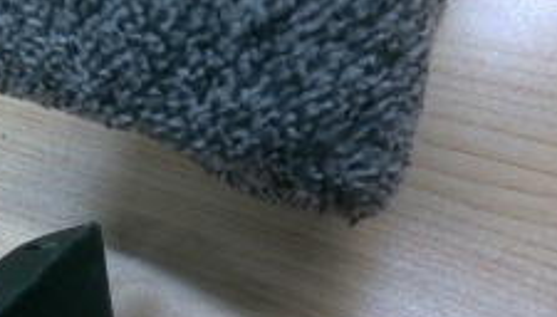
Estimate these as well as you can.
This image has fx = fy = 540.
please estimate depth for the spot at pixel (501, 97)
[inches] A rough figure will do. 5 in
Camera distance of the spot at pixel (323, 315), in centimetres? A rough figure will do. 10 cm
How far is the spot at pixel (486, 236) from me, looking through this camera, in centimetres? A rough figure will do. 10 cm
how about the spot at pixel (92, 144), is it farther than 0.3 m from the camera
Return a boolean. false
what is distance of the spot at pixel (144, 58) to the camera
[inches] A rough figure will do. 3 in
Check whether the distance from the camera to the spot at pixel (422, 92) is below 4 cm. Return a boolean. false
